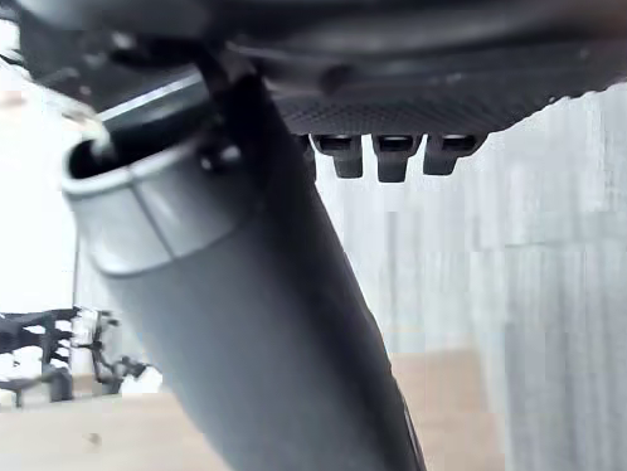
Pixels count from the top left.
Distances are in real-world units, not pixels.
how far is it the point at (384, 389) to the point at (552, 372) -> 68.8 cm
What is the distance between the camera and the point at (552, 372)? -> 60.2 cm
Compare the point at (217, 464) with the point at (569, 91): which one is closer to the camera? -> the point at (569, 91)
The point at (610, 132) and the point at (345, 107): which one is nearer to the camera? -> the point at (345, 107)
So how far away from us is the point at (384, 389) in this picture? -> 7.0 cm
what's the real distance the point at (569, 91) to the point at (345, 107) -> 3.6 cm
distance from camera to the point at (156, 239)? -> 5.0 cm
